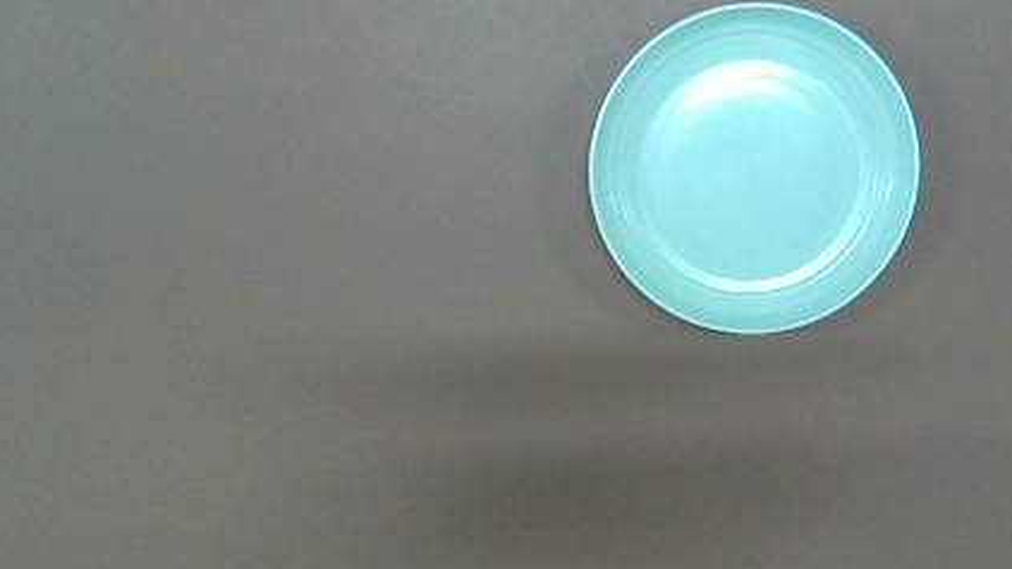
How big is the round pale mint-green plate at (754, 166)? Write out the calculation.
True span ≈ 19.7 cm
Edges: (636, 285), (872, 50)
Span in the image = sqrt((872 - 636)^2 + (285 - 50)^2) = 333 px
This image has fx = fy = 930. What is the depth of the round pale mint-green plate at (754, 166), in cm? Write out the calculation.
Distance = focal length * true span / span in the image = 930 * 19.7 / 333 = 55.0 cm
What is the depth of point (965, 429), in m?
0.601
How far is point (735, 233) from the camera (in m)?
0.577
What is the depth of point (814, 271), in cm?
57.6
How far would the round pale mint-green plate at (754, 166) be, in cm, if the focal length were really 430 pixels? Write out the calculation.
Distance = focal length * true span / span in the image = 430 * 19.7 / 333 = 25.4 cm
